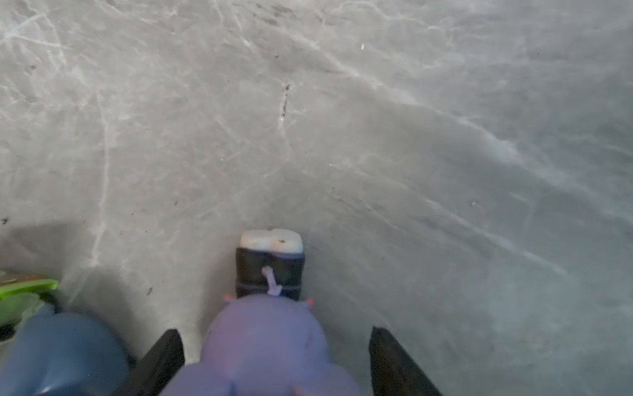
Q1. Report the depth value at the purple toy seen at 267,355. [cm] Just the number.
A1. 7.9

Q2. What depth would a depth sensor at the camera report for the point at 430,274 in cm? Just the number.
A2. 11.9

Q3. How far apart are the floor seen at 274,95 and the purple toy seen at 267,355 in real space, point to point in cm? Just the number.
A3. 8.3

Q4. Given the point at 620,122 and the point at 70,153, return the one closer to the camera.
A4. point at 70,153

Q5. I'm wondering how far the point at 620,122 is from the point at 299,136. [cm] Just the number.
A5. 12.0

